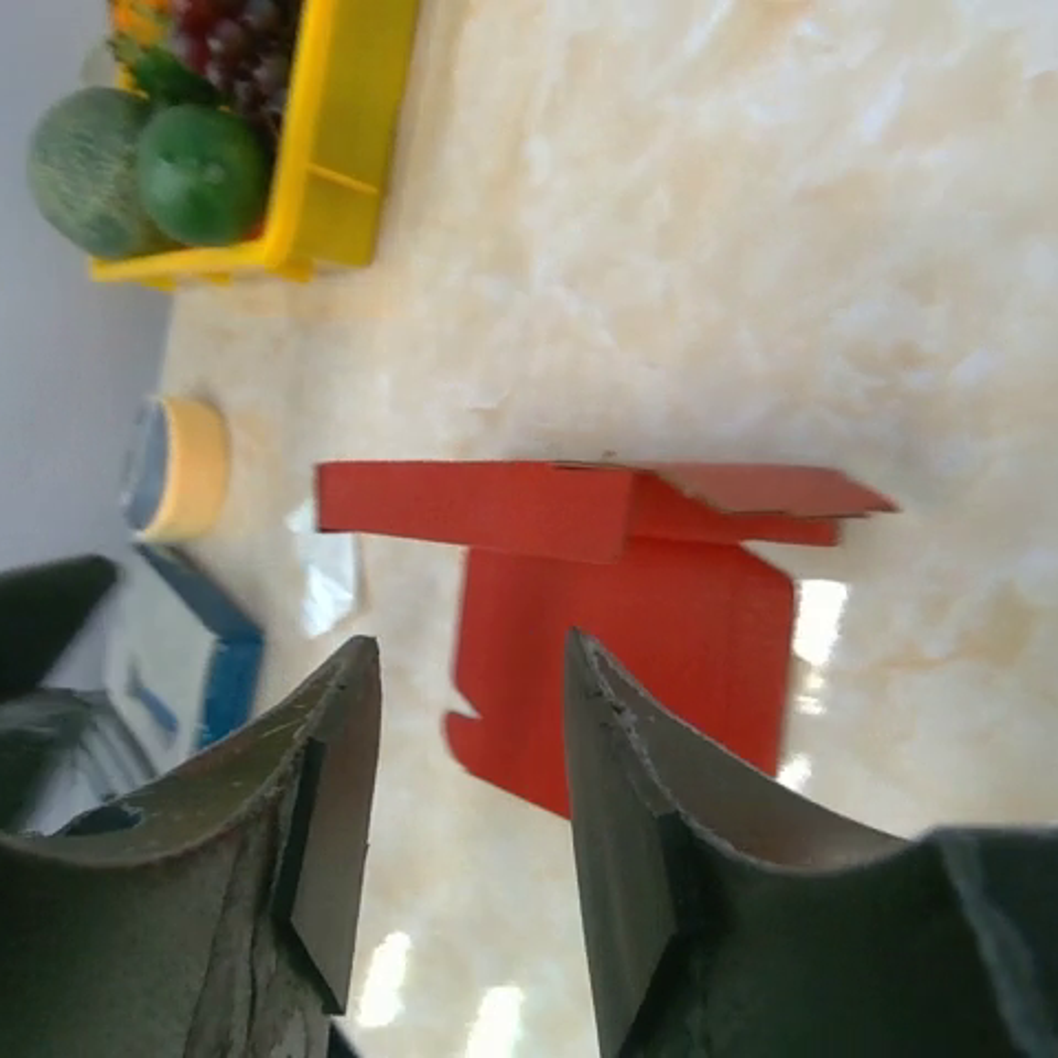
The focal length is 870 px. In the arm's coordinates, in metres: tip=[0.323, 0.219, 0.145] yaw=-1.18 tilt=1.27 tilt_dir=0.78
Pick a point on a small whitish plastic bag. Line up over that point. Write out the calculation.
Small whitish plastic bag: pixel (325, 552)
Going straight down, the gripper lands at: (851, 679)
Gap right in the picture ≈ -0.293 m
Gap up in the picture ≈ 0.077 m
Picture right, in the arm's axes = (cos(yaw), sin(yaw)) = (cos(-1.18), sin(-1.18)) = (0.381, -0.925)
Picture up, in the arm's axes = (-sin(yaw), cos(yaw)) = (0.925, 0.381)
Move = gap right × picture right + gap up × picture up = -0.293 × (0.381, -0.925) + 0.077 × (0.925, 0.381) = (-0.040, 0.300) m
Goal = tip + move = (0.323, 0.219) + (-0.040, 0.300) = (0.283, 0.519) m
Length of the move = √((-0.040)² + 0.300²) = 0.303 m
Lined up to begin with (within 0.02 m)? 0.303 ≥ 0.02, so no
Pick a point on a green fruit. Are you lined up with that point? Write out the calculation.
Green fruit: pixel (201, 166)
Going straight down, the gripper lands at: (851, 679)
Gap right in the picture ≈ -0.239 m
Gap up in the picture ≈ 0.237 m
Picture right, in the arm's axes = (cos(yaw), sin(yaw)) = (cos(-1.18), sin(-1.18)) = (0.381, -0.925)
Picture up, in the arm's axes = (-sin(yaw), cos(yaw)) = (0.925, 0.381)
Move = gap right × picture right + gap up × picture up = -0.239 × (0.381, -0.925) + 0.237 × (0.925, 0.381) = (0.128, 0.311) m
Goal = tip + move = (0.323, 0.219) + (0.128, 0.311) = (0.451, 0.530) m
Length of the move = √(0.128² + 0.311²) = 0.336 m
Lined up (within 0.02 m)? 0.336 ≥ 0.02, so no
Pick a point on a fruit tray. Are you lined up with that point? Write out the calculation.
Fruit tray: pixel (353, 42)
Going straight down, the gripper lands at: (851, 679)
Gap right in the picture ≈ -0.202 m
Gap up in the picture ≈ 0.311 m
Picture right, in the arm's axes = (cos(yaw), sin(yaw)) = (cos(-1.18), sin(-1.18)) = (0.381, -0.925)
Picture up, in the arm's axes = (-sin(yaw), cos(yaw)) = (0.925, 0.381)
Move = gap right × picture right + gap up × picture up = -0.202 × (0.381, -0.925) + 0.311 × (0.925, 0.381) = (0.211, 0.305) m
Goal = tip + move = (0.323, 0.219) + (0.211, 0.305) = (0.534, 0.524) m
Length of the move = √(0.211² + 0.305²) = 0.371 m
Lined up (within 0.02 m)? 0.371 ≥ 0.02, so no
